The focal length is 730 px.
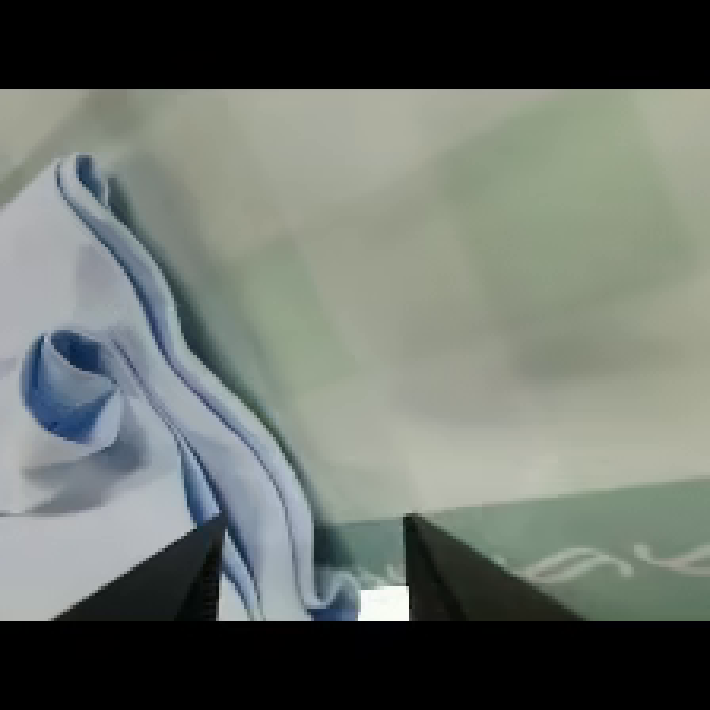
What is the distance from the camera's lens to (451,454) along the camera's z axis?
0.200 metres

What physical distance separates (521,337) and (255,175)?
81 mm

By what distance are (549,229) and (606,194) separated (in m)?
0.014

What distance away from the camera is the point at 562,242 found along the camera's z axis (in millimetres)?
159

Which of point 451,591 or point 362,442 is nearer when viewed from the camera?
point 451,591

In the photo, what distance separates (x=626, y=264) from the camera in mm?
155

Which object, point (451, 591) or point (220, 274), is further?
point (220, 274)

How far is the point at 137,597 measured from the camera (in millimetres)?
139

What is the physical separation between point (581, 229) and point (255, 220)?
3.38 inches

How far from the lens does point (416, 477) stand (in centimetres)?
21.0

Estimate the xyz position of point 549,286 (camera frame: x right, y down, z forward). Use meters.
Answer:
(0.055, -0.024, 0.165)

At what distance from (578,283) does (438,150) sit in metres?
0.043

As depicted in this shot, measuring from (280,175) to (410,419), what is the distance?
0.244 feet

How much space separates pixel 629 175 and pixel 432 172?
4.2 centimetres

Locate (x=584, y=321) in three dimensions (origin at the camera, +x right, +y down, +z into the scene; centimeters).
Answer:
(6.3, -1.6, 16.5)

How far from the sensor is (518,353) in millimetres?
176

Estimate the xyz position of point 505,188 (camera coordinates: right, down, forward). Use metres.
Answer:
(0.043, -0.045, 0.160)

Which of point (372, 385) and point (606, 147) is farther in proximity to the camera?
point (372, 385)

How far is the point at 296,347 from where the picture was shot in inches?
8.35

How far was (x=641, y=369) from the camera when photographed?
163 mm

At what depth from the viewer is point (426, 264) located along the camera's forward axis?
0.178m
